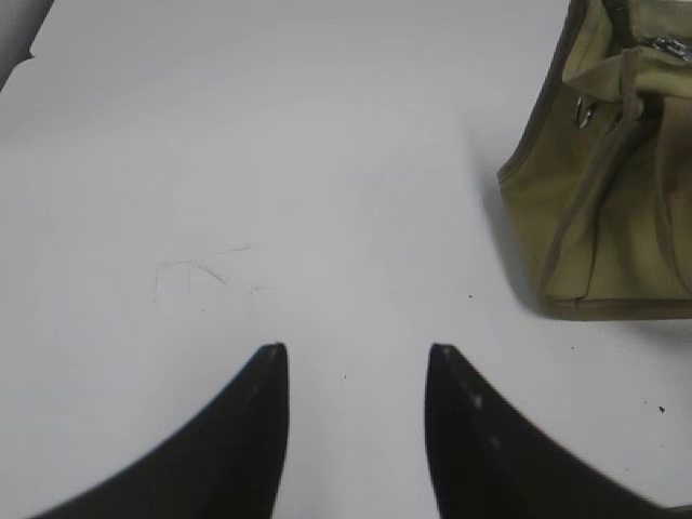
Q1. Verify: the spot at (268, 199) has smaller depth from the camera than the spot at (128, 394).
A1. Nope.

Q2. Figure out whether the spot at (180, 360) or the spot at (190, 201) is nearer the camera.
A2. The spot at (180, 360).

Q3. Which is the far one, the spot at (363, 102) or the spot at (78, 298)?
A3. The spot at (363, 102).

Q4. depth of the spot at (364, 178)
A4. About 0.554 metres.

